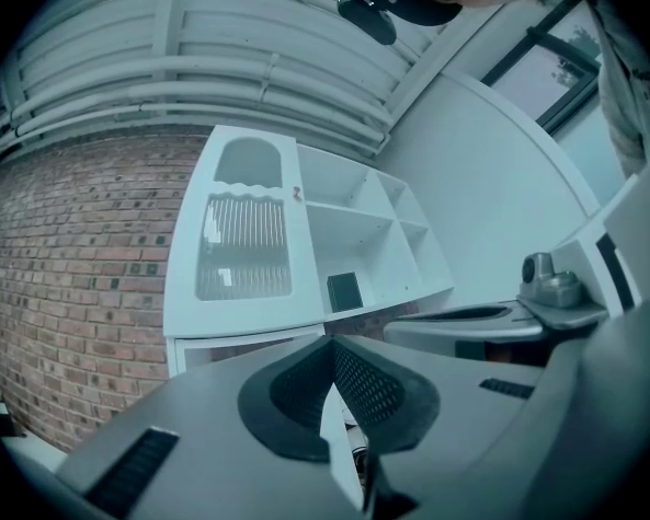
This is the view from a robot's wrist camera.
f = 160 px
If I'm looking through this camera, how far away is point (468,203)?
[A] 155.5 cm
[B] 621.4 cm
[C] 310.8 cm
[D] 77.8 cm
=> D
i need the depth for point (297,122)
[A] 63.2 cm
[B] 93.8 cm
=> B
Camera distance of point (339,295)?
[A] 93.1 cm
[B] 175.8 cm
[C] 49.3 cm
=> C
